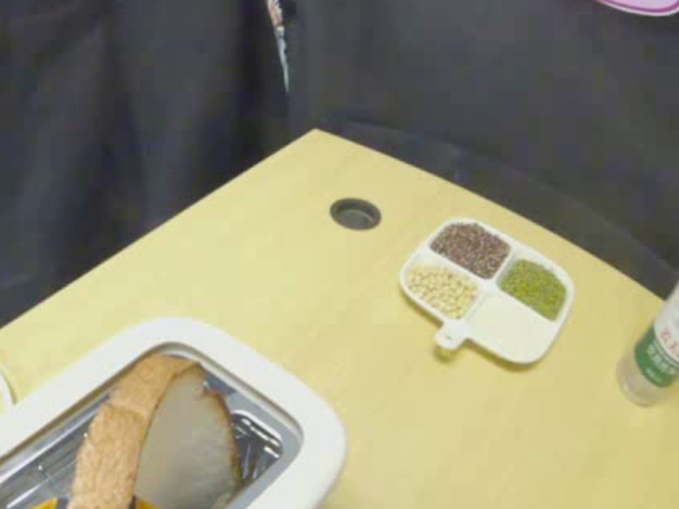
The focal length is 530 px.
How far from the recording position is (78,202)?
24.33 inches

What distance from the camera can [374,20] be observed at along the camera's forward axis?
2.076 feet

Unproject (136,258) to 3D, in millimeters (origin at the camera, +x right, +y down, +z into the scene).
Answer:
(-186, 3, 461)

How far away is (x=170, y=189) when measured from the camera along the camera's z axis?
27.92 inches

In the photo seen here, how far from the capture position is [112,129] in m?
0.61

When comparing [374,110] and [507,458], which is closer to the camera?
[507,458]

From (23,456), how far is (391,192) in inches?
19.67

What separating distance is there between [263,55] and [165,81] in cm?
16.0

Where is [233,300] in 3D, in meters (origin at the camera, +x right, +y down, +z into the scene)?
(-0.088, 0.044, 0.431)

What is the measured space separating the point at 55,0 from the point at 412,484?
24.96 inches

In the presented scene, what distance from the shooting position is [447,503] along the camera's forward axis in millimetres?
319

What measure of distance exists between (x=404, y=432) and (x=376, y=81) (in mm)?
522

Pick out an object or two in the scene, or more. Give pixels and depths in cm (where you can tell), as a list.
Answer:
- bread slice (128, 446)
- wooden table (476, 477): 33.7 cm
- toaster (297, 456): 16.5 cm

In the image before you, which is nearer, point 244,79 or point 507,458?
point 507,458

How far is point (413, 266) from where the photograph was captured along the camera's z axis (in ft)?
1.55

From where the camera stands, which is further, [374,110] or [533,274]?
[374,110]

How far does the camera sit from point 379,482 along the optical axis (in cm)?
32.5

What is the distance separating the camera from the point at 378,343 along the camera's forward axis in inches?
16.42
